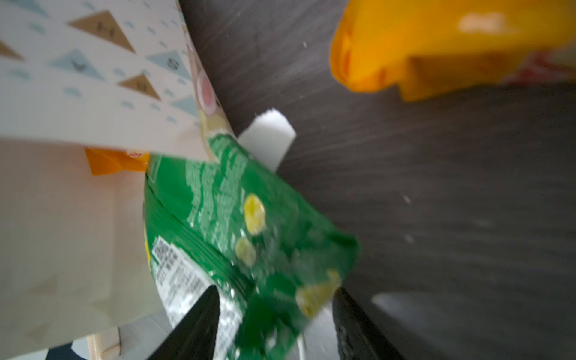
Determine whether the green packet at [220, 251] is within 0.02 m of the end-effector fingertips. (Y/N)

N

